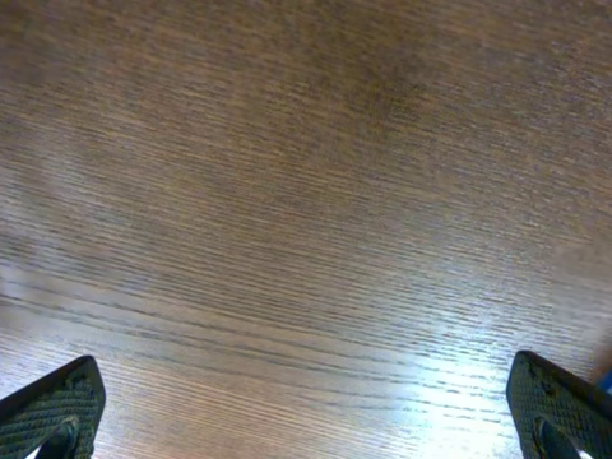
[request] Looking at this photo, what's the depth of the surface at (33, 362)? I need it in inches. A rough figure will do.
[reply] 7 in, roughly.
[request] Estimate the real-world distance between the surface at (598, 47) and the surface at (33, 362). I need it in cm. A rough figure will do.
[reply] Looks like 24 cm.
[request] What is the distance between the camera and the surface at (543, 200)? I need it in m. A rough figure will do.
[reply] Maybe 0.14 m.
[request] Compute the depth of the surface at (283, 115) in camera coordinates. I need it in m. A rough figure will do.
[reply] About 0.13 m from the camera.
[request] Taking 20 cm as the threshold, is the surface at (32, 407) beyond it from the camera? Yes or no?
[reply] No.
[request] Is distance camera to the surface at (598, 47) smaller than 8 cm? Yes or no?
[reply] No.
